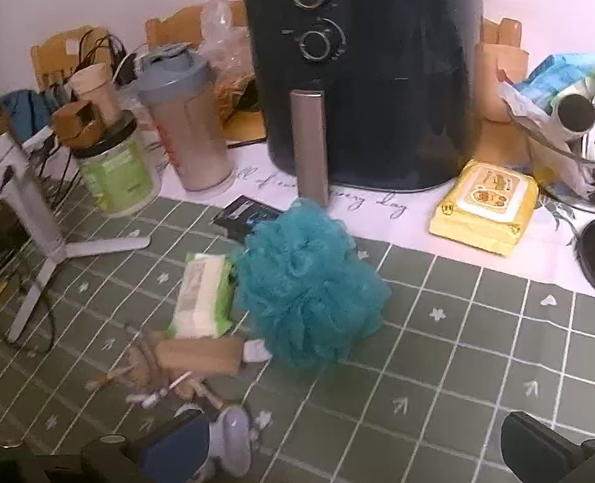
Looking through the camera, point [302, 275] is about 31.9 cm away.
Looking at point [99, 250] and point [280, 7], the one further back is point [99, 250].
Weighing point [525, 243] against point [78, 82] for camera distance, the nearer is point [525, 243].
